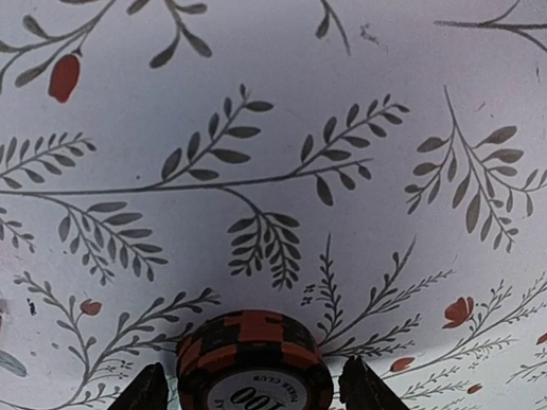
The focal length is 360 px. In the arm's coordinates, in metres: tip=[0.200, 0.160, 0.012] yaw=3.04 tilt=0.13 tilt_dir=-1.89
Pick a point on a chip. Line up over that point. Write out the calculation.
Chip: at (253, 377)
Spot straight below the gripper: (254, 380)
Error right in the image ≈ 0.000 m
Error up in the image ≈ 0.011 m
Image right, in the arm's axes = (cos(yaw), sin(yaw)) = (cos(3.04), sin(3.04)) = (-0.995, 0.101)
Image up, in the arm's axes = (-sin(yaw), cos(yaw)) = (-0.101, -0.995)
Move = error right × image right + error up × image up = 0.000 × (-0.995, 0.101) + 0.011 × (-0.101, -0.995) = (-0.001, -0.011) m
Target = tip + move = (0.200, 0.160) + (-0.001, -0.011) = (0.199, 0.149) m
Length of the move = √((-0.001)² + (-0.011)²) = 0.011 m
Already lined up (within 0.02 m)? 0.011 < 0.02, so yes
